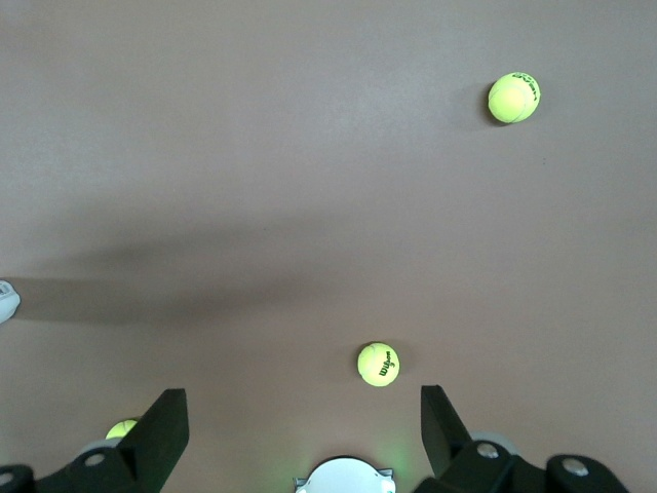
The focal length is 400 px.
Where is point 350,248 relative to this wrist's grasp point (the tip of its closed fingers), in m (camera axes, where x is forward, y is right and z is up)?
(0.478, 0.042, 0.060)

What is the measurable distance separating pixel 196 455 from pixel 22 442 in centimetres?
32.0

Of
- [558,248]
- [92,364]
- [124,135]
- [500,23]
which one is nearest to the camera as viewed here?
[500,23]

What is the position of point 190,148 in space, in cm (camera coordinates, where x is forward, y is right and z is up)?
(60.6, -21.5, 15.3)

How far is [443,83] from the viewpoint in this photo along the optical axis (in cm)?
58.4

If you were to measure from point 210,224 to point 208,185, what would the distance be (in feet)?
0.203

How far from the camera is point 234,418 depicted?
0.715 m

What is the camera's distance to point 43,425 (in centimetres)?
71.8

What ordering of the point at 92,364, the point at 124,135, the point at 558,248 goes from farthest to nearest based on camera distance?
1. the point at 92,364
2. the point at 558,248
3. the point at 124,135

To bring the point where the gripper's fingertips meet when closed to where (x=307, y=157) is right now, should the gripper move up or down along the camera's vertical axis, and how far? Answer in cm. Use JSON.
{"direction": "up", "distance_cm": 19.8}

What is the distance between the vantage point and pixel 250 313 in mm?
669

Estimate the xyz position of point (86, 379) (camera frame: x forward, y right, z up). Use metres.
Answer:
(0.697, -0.433, -0.233)

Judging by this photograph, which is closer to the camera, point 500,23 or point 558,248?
point 500,23

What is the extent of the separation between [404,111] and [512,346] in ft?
1.426

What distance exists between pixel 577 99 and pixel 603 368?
1.504 feet

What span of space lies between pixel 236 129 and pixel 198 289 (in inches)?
10.44

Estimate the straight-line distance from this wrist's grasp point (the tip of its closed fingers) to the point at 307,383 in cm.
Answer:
56.4

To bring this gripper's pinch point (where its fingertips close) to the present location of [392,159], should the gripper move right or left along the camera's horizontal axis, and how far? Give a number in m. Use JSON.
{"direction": "right", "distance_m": 0.105}

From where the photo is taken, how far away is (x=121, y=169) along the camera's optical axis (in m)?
0.614

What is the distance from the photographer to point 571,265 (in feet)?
2.124

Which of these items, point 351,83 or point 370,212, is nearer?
point 351,83

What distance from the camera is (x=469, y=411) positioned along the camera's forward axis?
2.330 feet

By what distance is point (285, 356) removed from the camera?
27.03 inches

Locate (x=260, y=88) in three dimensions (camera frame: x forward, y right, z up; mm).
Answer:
(586, -105, 236)

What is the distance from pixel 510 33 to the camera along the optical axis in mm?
568

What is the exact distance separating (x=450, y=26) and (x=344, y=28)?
152 mm

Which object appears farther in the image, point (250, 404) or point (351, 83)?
point (250, 404)
